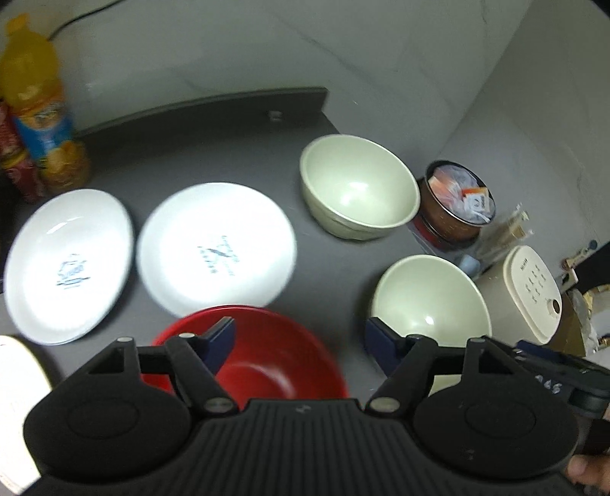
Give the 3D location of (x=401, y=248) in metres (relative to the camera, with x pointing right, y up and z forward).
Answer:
(0.138, 0.008, 0.376)

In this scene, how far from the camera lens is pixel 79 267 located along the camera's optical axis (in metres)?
0.27

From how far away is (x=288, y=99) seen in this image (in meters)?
0.44

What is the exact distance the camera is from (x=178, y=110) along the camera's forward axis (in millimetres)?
373

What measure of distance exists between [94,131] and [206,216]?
0.828 feet

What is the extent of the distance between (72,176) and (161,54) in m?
0.21

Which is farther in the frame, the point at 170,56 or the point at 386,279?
the point at 170,56

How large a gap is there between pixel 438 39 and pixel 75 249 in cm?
75.5

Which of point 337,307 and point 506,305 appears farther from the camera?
point 506,305

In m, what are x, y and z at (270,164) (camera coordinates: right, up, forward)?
(-0.047, 0.133, 0.402)

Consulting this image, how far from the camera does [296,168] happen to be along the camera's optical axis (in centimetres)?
40.8

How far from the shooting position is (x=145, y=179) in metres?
0.35

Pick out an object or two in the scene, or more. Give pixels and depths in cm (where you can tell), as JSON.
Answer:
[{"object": "grey countertop", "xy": [214, 153], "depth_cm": 39.4}, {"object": "orange drink bottle", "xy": [36, 103]}, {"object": "red bowl", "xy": [263, 363], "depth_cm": 24.7}]

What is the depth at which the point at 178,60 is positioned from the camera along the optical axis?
309 millimetres

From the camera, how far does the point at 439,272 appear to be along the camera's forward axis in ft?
0.94

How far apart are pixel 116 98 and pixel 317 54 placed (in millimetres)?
335

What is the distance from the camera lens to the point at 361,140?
1.172ft
